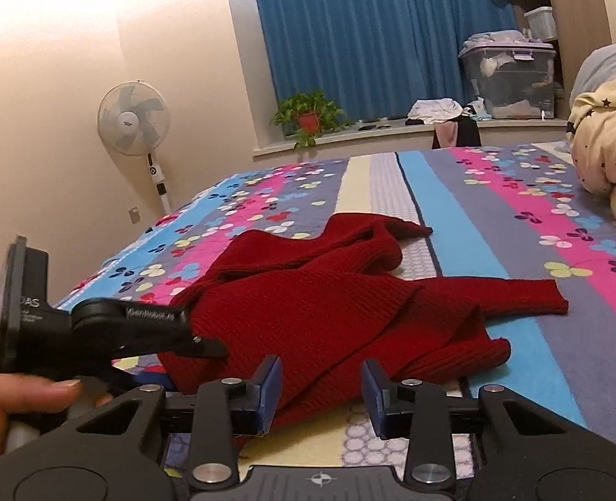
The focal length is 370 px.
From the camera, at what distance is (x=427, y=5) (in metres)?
2.067

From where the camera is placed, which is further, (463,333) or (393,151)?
(393,151)

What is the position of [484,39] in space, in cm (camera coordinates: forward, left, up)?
(179.1, -103.5, 129.1)

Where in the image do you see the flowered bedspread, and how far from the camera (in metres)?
(549,333), 0.348 metres

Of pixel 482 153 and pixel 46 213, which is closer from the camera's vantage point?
pixel 482 153

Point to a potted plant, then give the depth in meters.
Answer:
[309,117], 2.160 meters

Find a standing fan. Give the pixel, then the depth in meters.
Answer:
(134, 119), 1.791 meters

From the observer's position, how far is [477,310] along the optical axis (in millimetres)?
357

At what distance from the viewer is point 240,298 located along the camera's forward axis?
0.389 metres

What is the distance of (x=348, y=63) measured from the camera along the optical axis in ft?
7.807

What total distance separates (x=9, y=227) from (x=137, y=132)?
88.8cm

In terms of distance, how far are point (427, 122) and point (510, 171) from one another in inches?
39.91

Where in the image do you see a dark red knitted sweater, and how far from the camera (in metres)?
(326, 303), 0.376 metres

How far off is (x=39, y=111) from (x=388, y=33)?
219.4cm

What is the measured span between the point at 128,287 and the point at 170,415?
2.346 feet

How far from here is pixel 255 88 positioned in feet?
7.045

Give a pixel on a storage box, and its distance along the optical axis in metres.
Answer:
(507,77), 1.736 metres

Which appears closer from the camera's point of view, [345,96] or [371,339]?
[371,339]

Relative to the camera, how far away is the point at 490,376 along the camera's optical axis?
314 millimetres

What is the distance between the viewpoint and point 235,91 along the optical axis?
1.985 meters

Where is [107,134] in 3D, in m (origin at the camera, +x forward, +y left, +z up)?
(1.820, 1.135, 0.673)

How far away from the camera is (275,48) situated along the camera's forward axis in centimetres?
242.6
